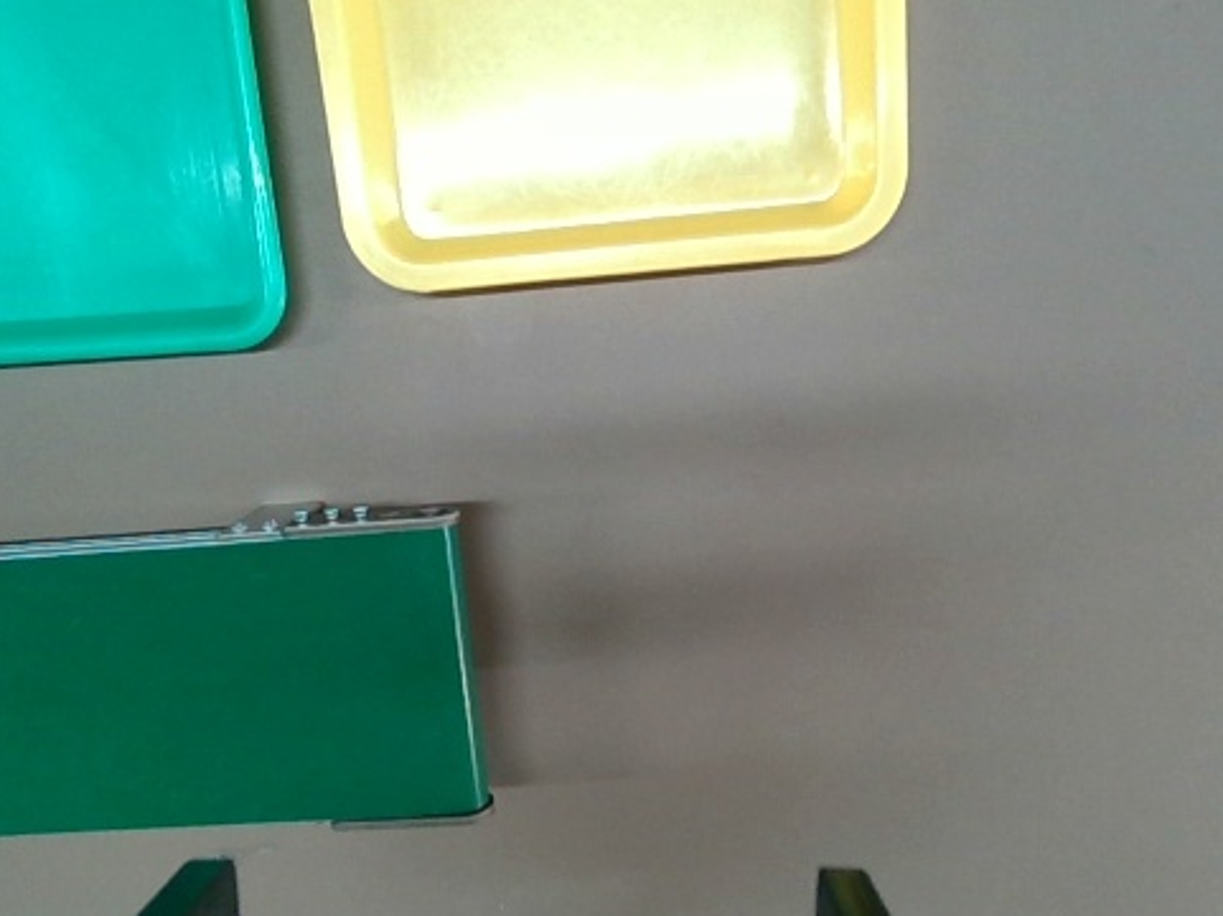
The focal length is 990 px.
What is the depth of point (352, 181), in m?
0.462
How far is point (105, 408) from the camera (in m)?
0.522
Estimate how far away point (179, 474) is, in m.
0.530
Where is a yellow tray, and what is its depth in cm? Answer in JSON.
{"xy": [570, 97], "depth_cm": 47.1}
